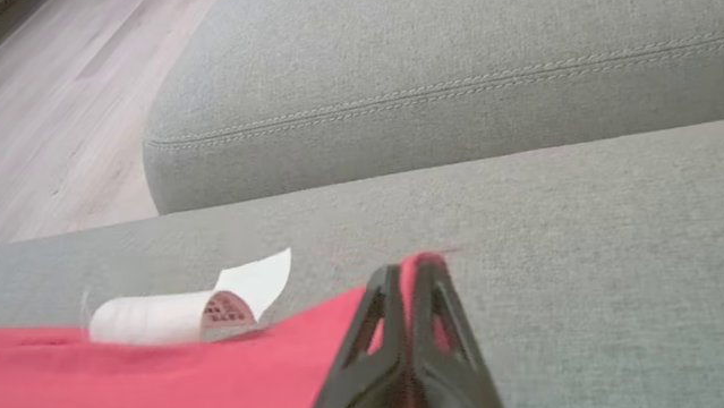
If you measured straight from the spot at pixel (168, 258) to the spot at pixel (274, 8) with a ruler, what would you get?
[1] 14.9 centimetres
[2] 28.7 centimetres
2

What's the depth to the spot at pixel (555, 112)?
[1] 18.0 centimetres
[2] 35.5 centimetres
2

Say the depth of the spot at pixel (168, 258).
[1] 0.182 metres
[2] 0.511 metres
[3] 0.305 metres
3

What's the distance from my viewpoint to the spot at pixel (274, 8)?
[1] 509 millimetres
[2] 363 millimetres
1

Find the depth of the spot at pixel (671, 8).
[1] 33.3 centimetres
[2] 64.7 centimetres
1

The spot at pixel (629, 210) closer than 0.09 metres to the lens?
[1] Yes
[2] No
2

